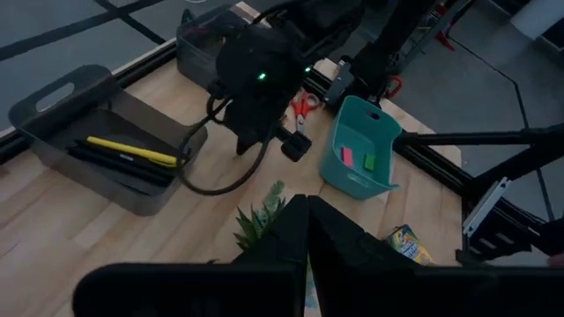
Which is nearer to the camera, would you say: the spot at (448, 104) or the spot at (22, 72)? The spot at (22, 72)
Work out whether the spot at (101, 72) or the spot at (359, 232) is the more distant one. The spot at (101, 72)
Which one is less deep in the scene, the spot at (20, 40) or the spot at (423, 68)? The spot at (20, 40)
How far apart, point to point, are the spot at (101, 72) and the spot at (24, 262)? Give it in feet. 0.8 feet
